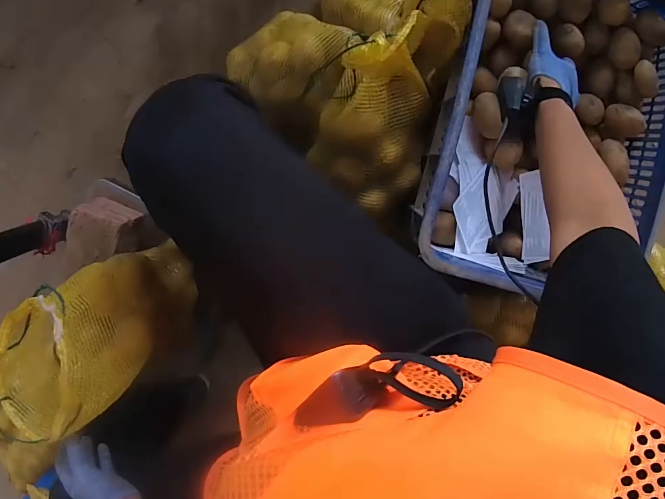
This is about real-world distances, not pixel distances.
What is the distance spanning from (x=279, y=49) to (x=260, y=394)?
494 millimetres

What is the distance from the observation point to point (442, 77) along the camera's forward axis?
551 mm

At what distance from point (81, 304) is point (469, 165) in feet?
1.730

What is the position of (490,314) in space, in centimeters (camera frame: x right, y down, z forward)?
(27.5, 11.2, 68.4)

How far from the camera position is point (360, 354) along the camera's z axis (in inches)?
13.62

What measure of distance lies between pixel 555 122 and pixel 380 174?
0.854ft

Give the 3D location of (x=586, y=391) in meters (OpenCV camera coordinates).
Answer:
(0.107, 0.058, 0.144)

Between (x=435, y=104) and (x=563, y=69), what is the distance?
0.196 meters

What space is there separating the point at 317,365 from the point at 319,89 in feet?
1.360

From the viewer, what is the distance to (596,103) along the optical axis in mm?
535

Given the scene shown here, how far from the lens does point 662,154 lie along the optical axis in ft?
1.512

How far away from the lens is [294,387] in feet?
1.187

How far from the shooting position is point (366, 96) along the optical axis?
50.7 centimetres

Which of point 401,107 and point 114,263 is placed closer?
point 114,263

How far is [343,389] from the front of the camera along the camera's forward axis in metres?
0.331

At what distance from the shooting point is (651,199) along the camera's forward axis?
0.479 meters

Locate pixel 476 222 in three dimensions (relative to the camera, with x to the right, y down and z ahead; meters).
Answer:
(0.203, -0.039, 0.567)

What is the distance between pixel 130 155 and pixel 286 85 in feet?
1.119

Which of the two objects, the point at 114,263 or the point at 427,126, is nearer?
the point at 114,263

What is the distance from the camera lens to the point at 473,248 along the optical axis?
0.570m
